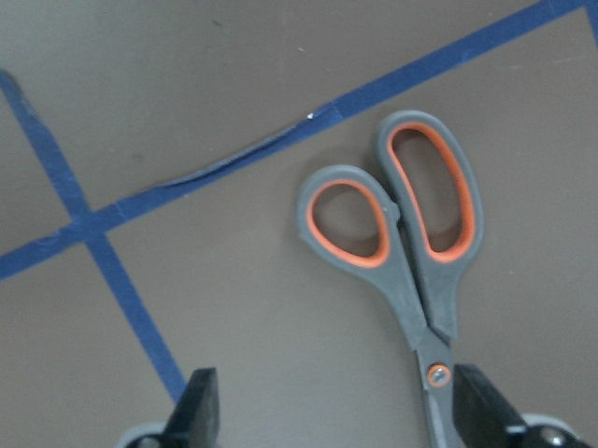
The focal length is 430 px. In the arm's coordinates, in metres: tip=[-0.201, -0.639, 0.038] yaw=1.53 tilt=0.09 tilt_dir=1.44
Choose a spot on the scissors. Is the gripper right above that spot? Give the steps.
Scissors: pixel (416, 275)
Going straight down, the gripper lands at: (318, 338)
Offset right in the image ≈ 0.044 m
Offset up in the image ≈ 0.030 m
Image right, in the arm's axes = (cos(yaw), sin(yaw)) = (cos(1.53), sin(1.53)) = (0.041, 0.999)
Image up, in the arm's axes = (-sin(yaw), cos(yaw)) = (-0.999, 0.041)
Move = offset right × image right + offset up × image up = 0.044 × (0.041, 0.999) + 0.030 × (-0.999, 0.041) = (-0.028, 0.045) m
Goal = tip + move = (-0.201, -0.639) + (-0.028, 0.045) = (-0.229, -0.594) m
Length of the move = √((-0.028)² + 0.045²) = 0.053 m
Lined up (within 0.02 m)? 0.053 ≥ 0.02, so no
